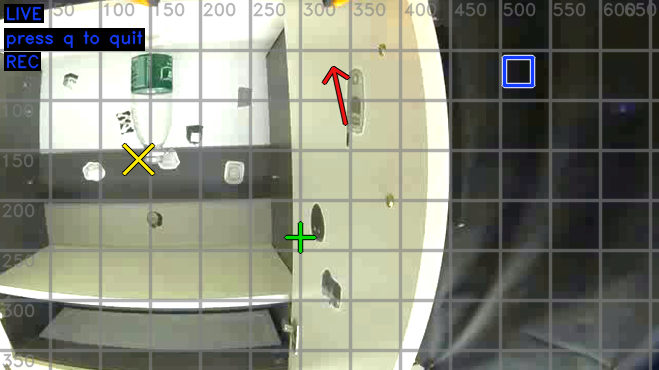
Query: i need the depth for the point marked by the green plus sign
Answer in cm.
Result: 38.3 centimeters
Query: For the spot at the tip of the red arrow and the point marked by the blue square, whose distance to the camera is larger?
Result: the point marked by the blue square
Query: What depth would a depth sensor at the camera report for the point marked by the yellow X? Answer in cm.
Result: 55.9 centimeters
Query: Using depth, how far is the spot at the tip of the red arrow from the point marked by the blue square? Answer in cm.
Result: 54.1 centimeters
